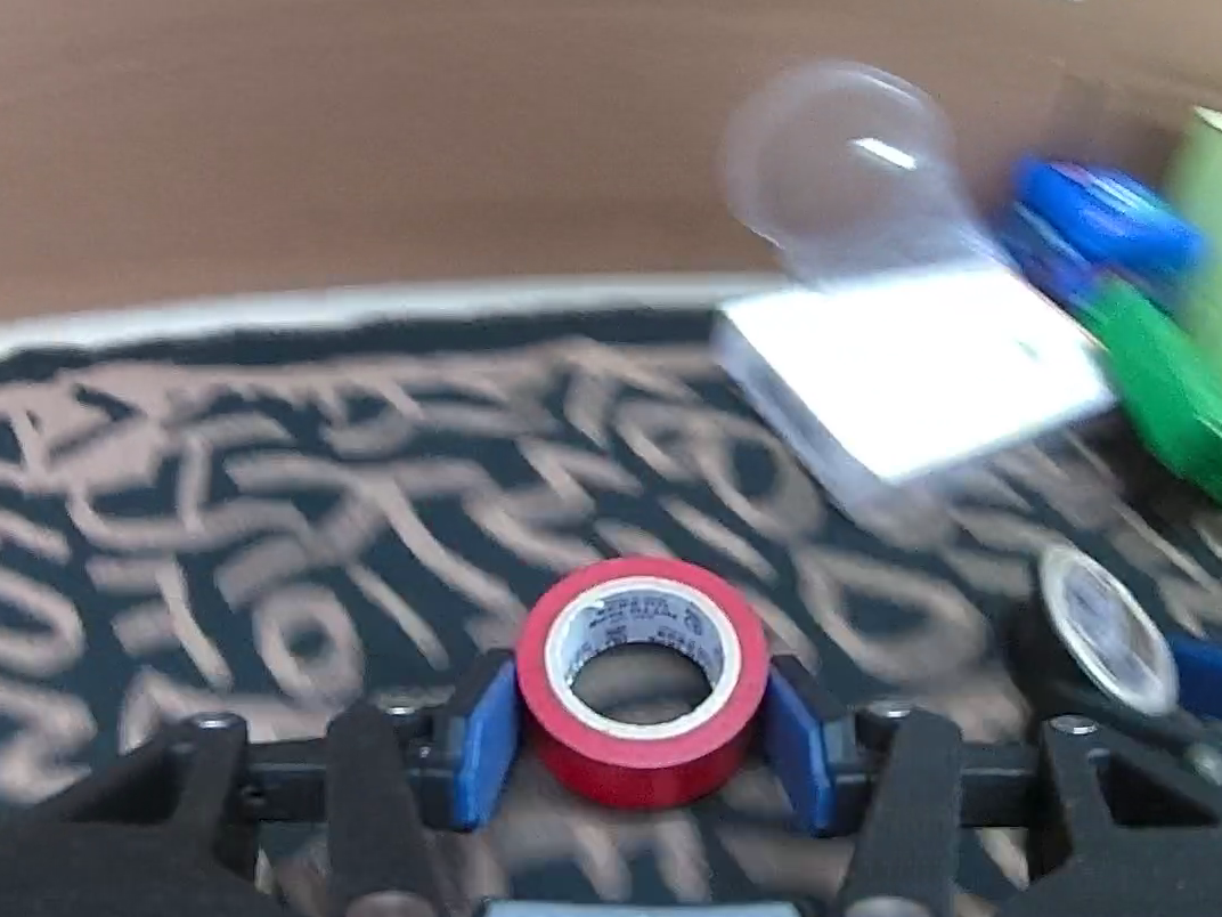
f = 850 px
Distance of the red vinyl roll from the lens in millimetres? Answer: 158 mm
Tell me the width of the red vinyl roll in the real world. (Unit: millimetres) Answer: 42 mm
